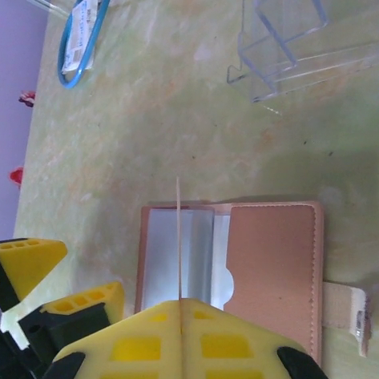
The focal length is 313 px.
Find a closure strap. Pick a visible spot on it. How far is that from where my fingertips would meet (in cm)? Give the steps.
Where the fingertips would meet: pixel (180, 314), depth ≈ 9.3 cm
Closure strap: pixel (345, 309), depth ≈ 15.1 cm
Ahead = object depth - fingertip depth = 15.1 - 9.3 = 5.8 cm
Right of the fingertips ≈ 8.2 cm
Down from the fingertips ≈ 2.1 cm
Distance = sqrt(ahead^2 + right^2 + down^2) = sqrt(5.8^2 + 8.2^2 + 2.1^2) = 10.3 cm
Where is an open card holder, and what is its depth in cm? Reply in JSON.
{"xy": [267, 256], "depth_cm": 18.3}
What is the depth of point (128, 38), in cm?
36.0
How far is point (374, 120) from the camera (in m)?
0.15
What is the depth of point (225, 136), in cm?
22.6
